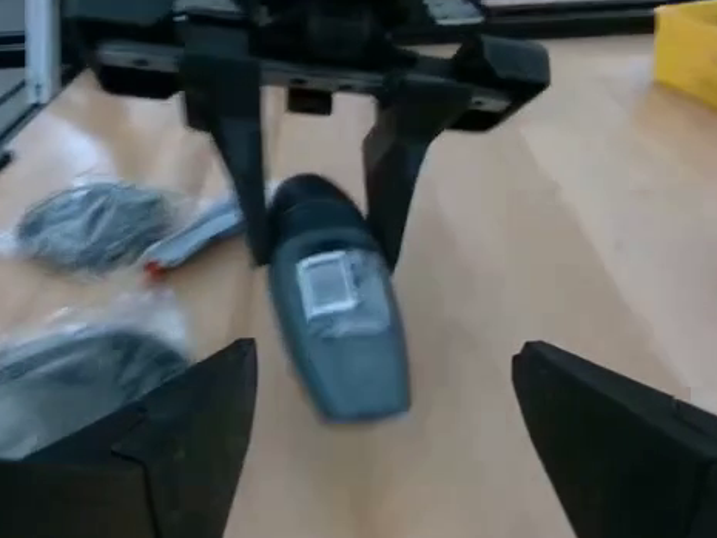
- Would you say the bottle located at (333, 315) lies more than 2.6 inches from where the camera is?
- Yes
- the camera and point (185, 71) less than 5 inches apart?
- No
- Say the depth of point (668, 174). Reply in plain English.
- The camera is 13.4 inches from point (668, 174).
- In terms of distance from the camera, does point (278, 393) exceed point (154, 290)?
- No
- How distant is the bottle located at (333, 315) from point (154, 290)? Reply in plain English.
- Roughly 5.9 inches in a straight line.
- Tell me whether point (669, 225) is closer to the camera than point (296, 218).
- No
